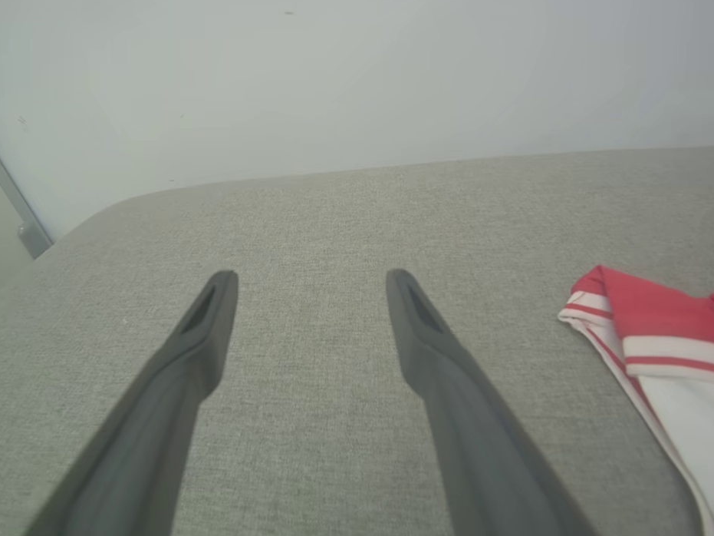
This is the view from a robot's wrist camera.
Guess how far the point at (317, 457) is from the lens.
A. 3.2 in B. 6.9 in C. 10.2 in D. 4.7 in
B. 6.9 in
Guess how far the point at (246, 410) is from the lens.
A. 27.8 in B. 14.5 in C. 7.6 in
C. 7.6 in
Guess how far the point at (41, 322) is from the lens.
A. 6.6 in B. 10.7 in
B. 10.7 in
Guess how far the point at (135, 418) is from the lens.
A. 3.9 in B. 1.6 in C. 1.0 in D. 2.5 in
D. 2.5 in
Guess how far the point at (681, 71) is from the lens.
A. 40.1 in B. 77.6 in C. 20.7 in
C. 20.7 in
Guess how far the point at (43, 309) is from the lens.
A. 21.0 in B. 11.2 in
B. 11.2 in
